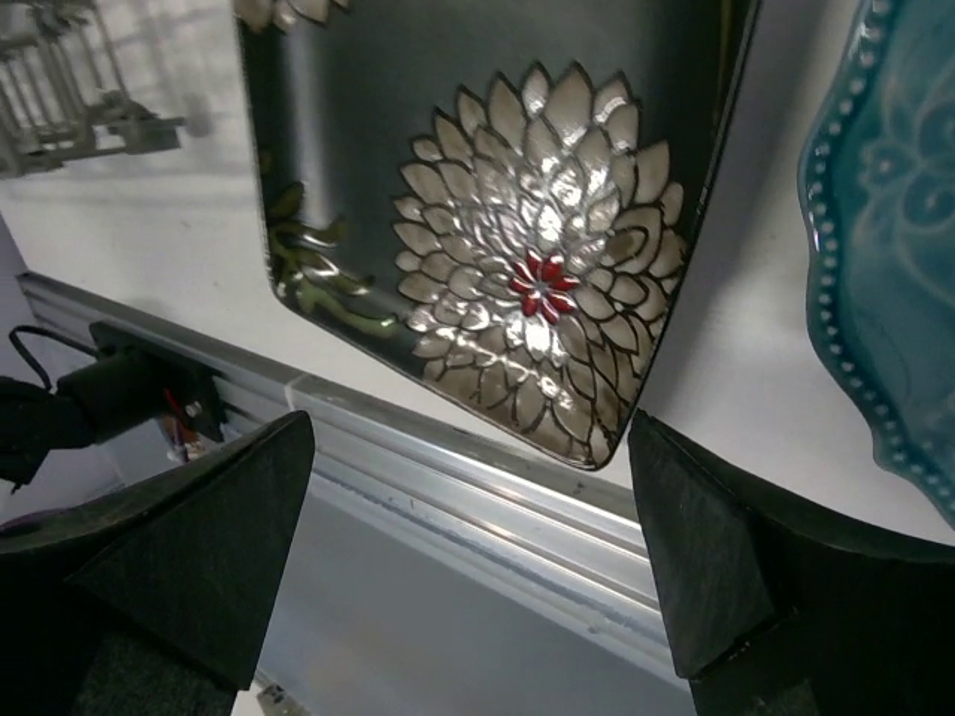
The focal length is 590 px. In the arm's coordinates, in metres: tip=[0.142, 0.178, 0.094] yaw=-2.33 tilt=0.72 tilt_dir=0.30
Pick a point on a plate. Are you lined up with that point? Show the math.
Plate: pixel (485, 170)
Where the gripper would land if it went straight down: (602, 324)
Error right in the image ≈ -0.053 m
Error up in the image ≈ 0.042 m
Image right, in the arm's axes = (cos(yaw), sin(yaw)) = (cos(-2.33), sin(-2.33)) = (-0.688, -0.725)
Image up, in the arm's axes = (-sin(yaw), cos(yaw)) = (0.725, -0.688)
Move = error right × image right + error up × image up = -0.053 × (-0.688, -0.725) + 0.042 × (0.725, -0.688) = (0.067, 0.010) m
Goal = tip + move = (0.142, 0.178) + (0.067, 0.010) = (0.209, 0.188) m
Distance to move = √(0.067² + 0.010²) = 0.068 m
Lined up (within 0.02 m)? 0.068 ≥ 0.02, so no
